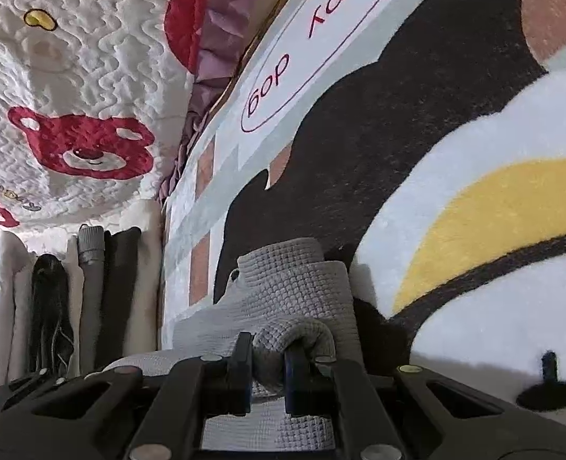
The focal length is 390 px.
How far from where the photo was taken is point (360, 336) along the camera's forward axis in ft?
0.54

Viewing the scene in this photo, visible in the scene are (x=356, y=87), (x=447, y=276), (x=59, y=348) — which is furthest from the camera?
(x=59, y=348)

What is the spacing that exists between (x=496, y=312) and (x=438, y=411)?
0.06m

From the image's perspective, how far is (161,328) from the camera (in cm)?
54.7

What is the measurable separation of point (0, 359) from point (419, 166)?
1.835 feet

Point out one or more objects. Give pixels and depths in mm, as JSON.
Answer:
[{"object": "grey garment", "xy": [297, 289], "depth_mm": 161}]

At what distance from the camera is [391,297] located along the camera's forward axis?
16.0cm

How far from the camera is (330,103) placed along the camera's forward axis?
23.3 cm

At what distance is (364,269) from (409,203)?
3.8 centimetres

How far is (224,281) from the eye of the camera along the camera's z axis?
342 mm

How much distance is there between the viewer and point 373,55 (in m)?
0.20

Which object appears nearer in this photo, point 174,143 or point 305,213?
point 305,213

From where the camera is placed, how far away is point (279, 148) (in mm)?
289

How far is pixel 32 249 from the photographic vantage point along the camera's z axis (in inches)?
35.08

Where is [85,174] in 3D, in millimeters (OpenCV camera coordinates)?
(-357, -106, 635)

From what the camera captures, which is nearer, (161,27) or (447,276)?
(447,276)

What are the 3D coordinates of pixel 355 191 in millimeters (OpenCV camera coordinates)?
(37, -20, 198)

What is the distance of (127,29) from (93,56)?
64 millimetres
